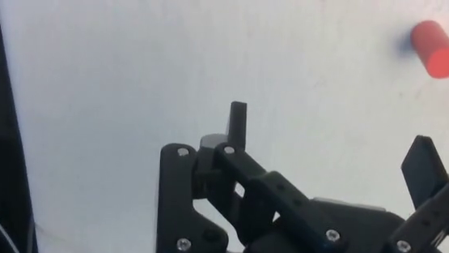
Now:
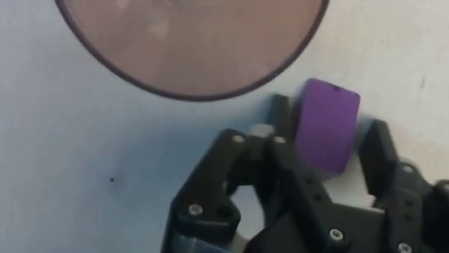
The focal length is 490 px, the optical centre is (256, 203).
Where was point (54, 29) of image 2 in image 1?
out of view
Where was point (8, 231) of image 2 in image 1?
[132, 32]
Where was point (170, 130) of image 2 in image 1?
out of view
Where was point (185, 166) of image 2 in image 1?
out of view
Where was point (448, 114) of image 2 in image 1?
out of view
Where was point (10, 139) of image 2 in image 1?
out of view
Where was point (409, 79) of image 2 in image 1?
out of view
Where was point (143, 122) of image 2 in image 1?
out of view
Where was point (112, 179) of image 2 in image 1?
out of view
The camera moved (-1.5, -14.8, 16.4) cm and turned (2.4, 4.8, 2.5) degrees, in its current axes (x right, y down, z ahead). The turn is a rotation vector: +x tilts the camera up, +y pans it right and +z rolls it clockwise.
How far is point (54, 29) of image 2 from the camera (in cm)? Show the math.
Same point in image 1: out of view, so can't triangulate
Estimated depth ≈ 22.0 cm
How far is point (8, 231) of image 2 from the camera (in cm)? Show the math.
Same point in image 1: (132, 32)
Lens distortion: small
Without the rotation = (132, 32) rotated by (-2.4, -4.8, -2.5) degrees = (82, 57)
Disparity in y = 57 - 231 = -174 px
Pixels from centre = 57 - 203 = -146 px
Depth = (focal length × move down - pixels from centre × move ahead) / disparity = (490 × (-14.8) - (-146) × 16.4) / (-174) = (-7252 - (-2394.4)) / (-174) = -4857.6 / (-174) = 27.9 cm
